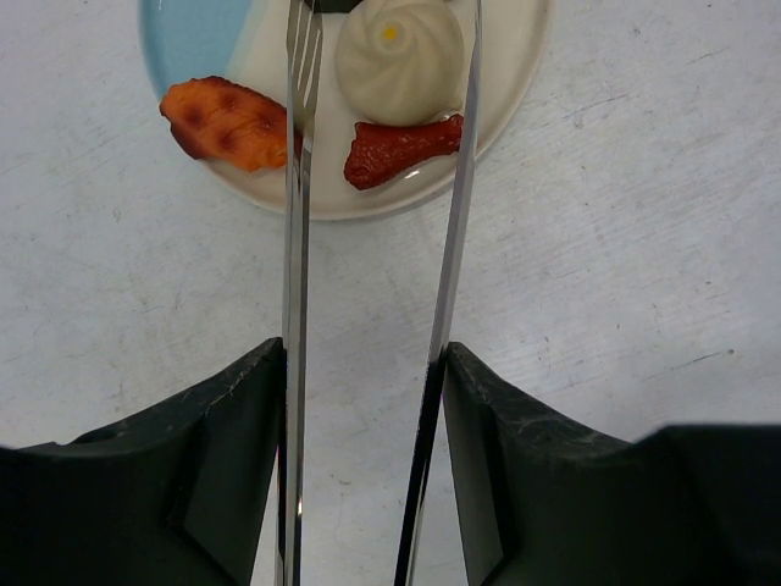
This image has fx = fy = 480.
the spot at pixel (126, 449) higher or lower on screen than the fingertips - Lower
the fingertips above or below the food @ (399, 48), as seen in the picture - Below
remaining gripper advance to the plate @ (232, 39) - 18.0 centimeters
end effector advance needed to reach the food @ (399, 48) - 12.4 centimeters
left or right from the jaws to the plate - Left
